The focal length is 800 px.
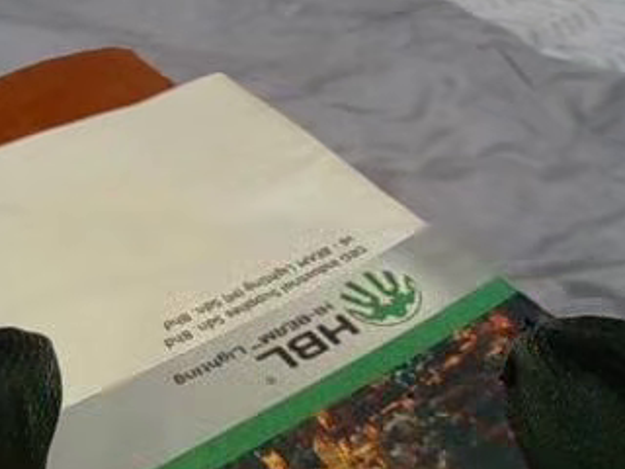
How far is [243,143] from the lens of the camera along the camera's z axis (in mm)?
341

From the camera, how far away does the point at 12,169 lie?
0.32 metres

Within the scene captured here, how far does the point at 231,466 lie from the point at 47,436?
0.12 m

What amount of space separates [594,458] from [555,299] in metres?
0.34

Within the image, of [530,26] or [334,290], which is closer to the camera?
[334,290]

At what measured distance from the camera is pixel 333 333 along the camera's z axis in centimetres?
25.9

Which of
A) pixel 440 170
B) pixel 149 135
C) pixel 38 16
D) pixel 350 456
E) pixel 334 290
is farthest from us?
pixel 38 16

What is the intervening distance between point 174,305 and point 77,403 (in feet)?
0.17

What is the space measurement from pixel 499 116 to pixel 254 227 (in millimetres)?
343

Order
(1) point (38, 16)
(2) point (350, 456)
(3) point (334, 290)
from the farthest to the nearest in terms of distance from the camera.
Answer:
(1) point (38, 16) → (3) point (334, 290) → (2) point (350, 456)

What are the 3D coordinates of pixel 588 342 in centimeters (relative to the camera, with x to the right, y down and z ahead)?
(3.0, 1.2, 8.9)

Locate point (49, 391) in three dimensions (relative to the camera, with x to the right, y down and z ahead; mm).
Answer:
(-34, 20, 98)

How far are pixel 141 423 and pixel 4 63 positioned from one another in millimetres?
459

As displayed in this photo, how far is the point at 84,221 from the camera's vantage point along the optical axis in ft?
0.97

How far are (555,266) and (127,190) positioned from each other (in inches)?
9.61

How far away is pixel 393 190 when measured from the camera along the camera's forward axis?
0.52 metres

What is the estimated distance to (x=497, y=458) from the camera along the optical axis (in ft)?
0.73

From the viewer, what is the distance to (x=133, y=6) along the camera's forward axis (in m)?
0.68

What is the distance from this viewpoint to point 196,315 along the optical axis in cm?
26.2

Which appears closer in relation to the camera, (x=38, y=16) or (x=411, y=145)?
(x=411, y=145)

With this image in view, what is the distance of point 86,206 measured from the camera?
11.92 inches

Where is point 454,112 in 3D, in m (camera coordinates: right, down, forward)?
(0.101, -0.088, 0.594)

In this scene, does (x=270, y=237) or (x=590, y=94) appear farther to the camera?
(x=590, y=94)
